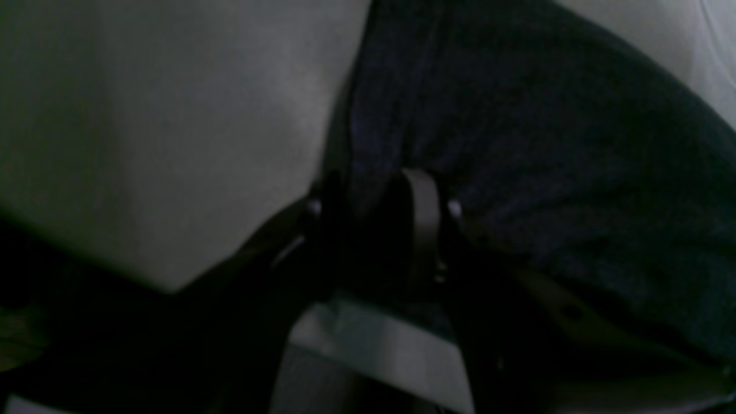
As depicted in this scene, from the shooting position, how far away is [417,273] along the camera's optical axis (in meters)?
0.093

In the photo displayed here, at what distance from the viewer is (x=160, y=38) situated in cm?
11.1

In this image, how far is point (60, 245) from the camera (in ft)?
0.341

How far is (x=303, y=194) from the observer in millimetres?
118

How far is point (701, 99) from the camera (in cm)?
14.7

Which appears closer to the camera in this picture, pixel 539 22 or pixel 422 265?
pixel 422 265

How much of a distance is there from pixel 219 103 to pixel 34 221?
0.239 feet

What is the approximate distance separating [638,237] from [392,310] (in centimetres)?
11.2

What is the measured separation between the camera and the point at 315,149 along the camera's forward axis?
11.9 cm

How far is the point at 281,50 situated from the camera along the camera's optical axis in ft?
0.388

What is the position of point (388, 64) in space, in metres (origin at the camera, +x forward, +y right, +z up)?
(0.117, 0.006, 0.054)

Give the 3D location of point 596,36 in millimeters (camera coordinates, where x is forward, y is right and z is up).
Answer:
(136, 98, 77)

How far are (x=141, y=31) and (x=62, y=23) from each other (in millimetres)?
25

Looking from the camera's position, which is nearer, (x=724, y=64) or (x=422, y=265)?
(x=422, y=265)

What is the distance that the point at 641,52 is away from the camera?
14.2 centimetres

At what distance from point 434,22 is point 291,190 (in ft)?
0.281

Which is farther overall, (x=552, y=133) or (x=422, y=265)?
(x=552, y=133)

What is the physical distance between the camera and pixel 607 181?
13.6cm

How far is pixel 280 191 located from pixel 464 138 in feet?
0.245

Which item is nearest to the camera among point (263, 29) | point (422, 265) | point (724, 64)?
point (422, 265)

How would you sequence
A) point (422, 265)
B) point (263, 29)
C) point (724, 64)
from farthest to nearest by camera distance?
point (724, 64), point (263, 29), point (422, 265)

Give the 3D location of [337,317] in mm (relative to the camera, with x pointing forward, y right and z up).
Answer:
(117, -14, -40)

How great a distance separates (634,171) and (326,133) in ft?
0.448
